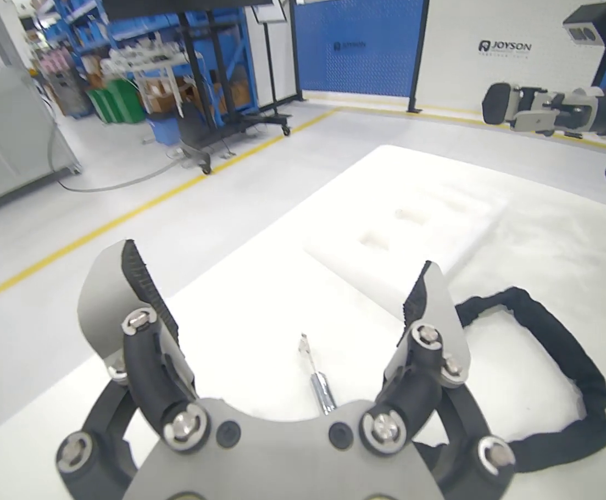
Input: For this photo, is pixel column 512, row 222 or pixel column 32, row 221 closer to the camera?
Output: Pixel column 512, row 222
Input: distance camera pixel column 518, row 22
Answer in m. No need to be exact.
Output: ~2.0 metres
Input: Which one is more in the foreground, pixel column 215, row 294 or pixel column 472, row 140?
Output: Pixel column 215, row 294
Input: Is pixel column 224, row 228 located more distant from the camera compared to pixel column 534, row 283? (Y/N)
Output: Y
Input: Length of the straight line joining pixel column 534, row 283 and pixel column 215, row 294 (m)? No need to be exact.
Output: ~0.5 metres
